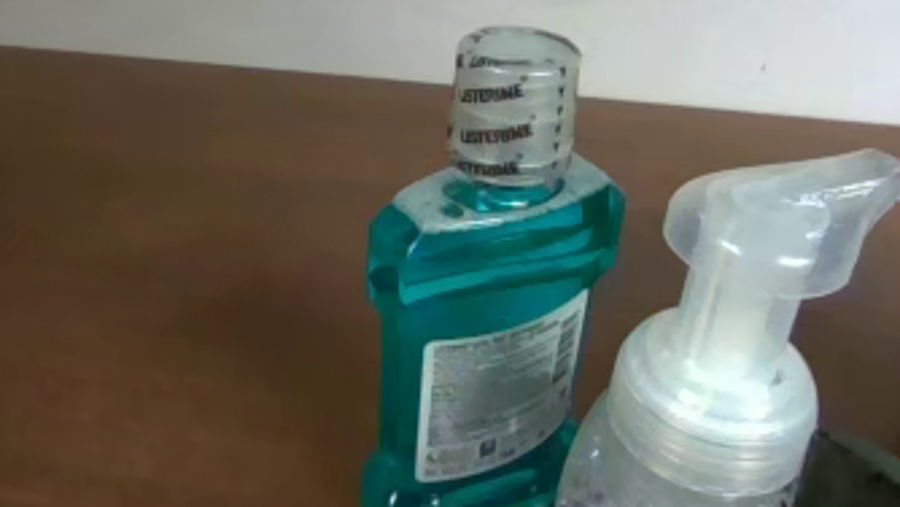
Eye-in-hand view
Is the teal mouthwash bottle at (494, 235) positioned on the right or on the left of the soap bottle at (685, 457), as seen in the image?
a. right
b. left
=> b.
Moving the teal mouthwash bottle at (494, 235) toward the soap bottle at (685, 457): up or down, as seen in the picture?
a. up
b. down
=> b.
